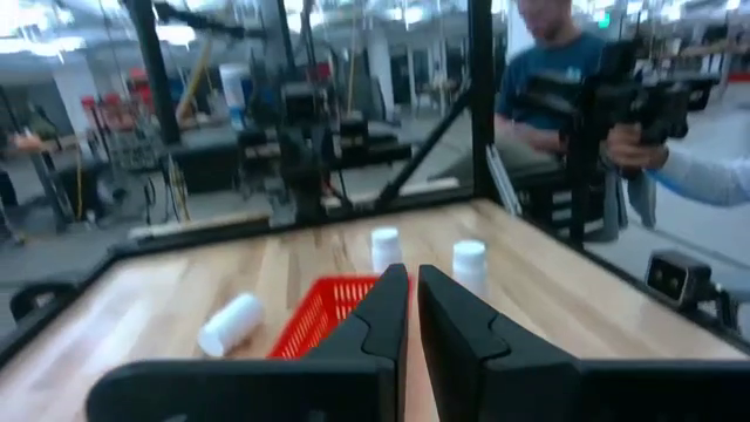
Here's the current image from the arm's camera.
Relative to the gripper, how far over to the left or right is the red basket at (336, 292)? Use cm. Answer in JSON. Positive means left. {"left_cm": 5.7}
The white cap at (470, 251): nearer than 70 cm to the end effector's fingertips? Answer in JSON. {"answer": true}
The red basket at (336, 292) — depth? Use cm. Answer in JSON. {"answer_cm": 42.4}
